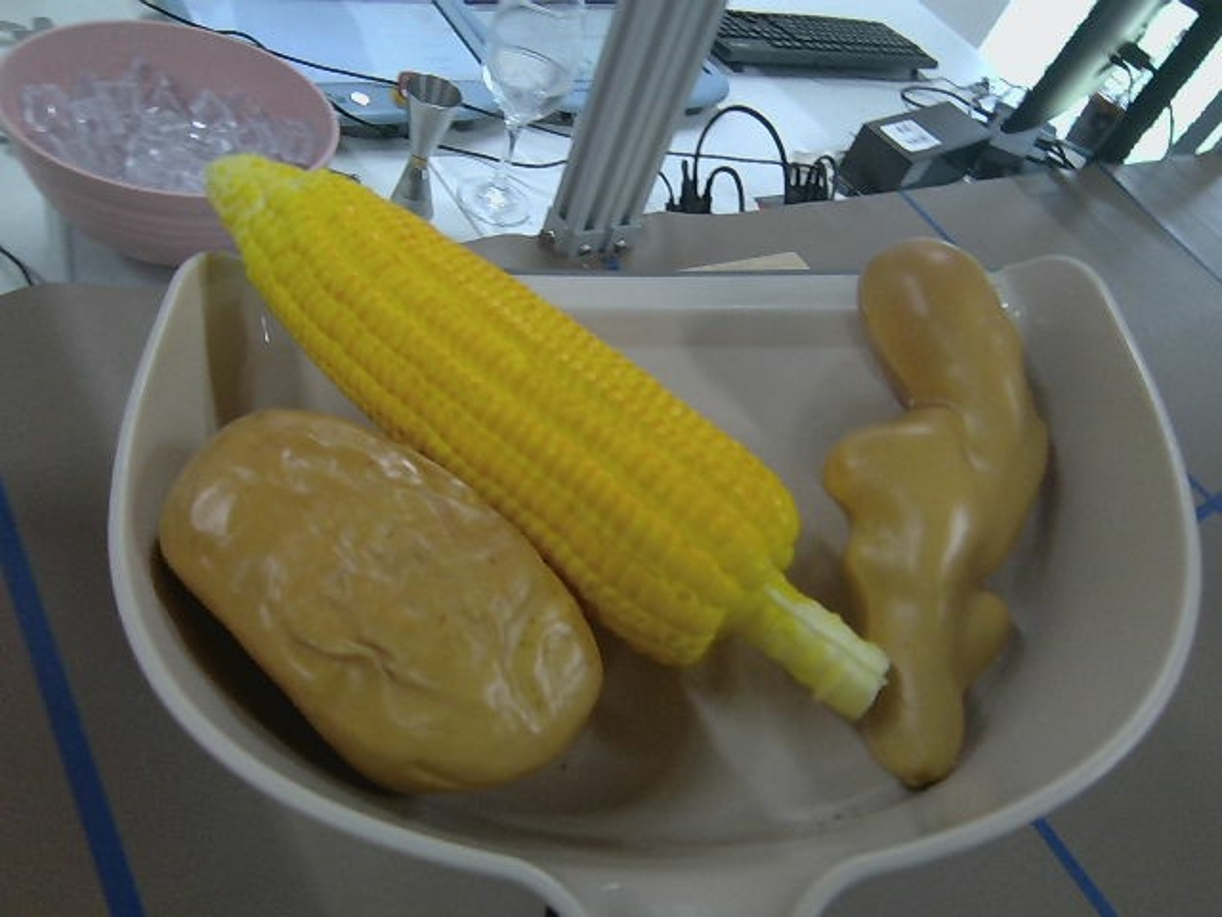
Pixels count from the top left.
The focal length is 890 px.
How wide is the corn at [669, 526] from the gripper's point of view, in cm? I'd say 4.3 centimetres.
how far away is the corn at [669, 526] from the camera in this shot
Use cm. The depth is 17.6 centimetres.
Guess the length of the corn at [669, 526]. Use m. I'd guess 0.190 metres.
